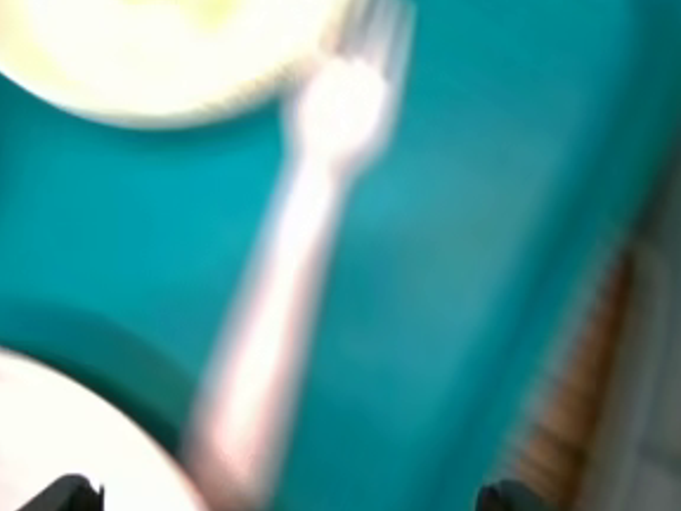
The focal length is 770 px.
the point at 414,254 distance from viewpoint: 23.0cm.
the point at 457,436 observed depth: 22.3cm.
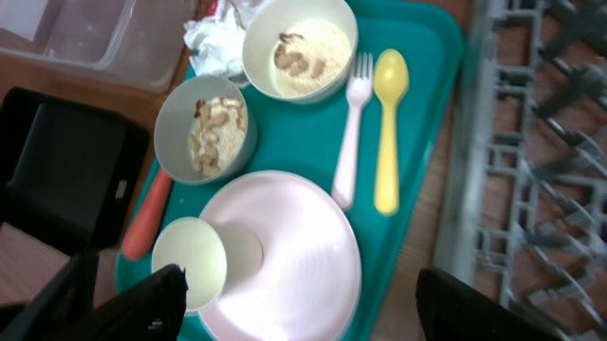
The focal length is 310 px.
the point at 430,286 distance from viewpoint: 8.5cm.
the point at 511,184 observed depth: 25.6cm.
